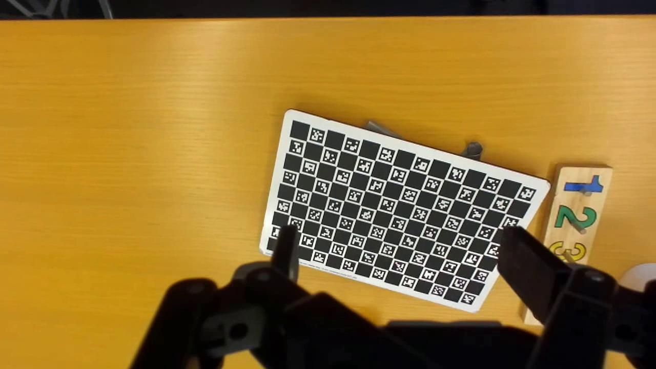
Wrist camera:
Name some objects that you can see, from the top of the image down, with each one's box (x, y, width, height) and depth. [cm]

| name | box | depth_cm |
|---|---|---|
| black white checkerboard | [260, 110, 289, 202] | 44.9 |
| wooden number puzzle board | [523, 166, 90, 159] | 41.5 |

